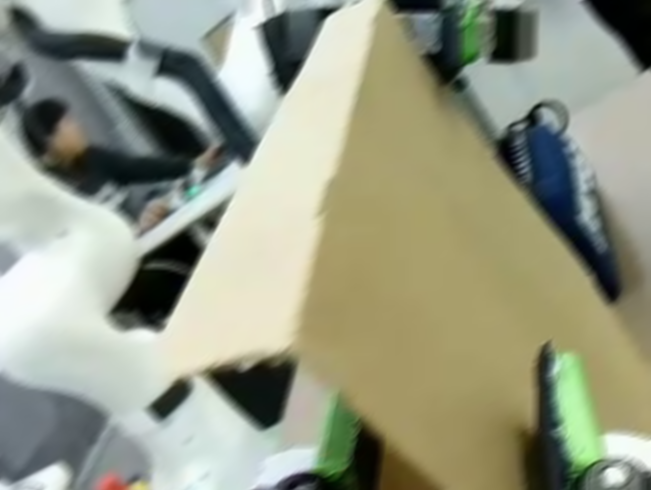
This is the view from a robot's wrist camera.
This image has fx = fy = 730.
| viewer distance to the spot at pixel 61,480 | 39.1 inches |
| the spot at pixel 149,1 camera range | 231.4 inches |
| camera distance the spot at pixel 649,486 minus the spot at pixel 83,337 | -21.9 inches |
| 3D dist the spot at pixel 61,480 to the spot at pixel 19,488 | 3.2 inches |
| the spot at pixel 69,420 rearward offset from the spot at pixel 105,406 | 113.9 inches |
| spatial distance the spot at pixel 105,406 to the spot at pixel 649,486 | 26.9 inches |
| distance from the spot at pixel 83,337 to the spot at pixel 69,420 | 128.3 inches |
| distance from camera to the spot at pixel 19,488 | 39.5 inches |
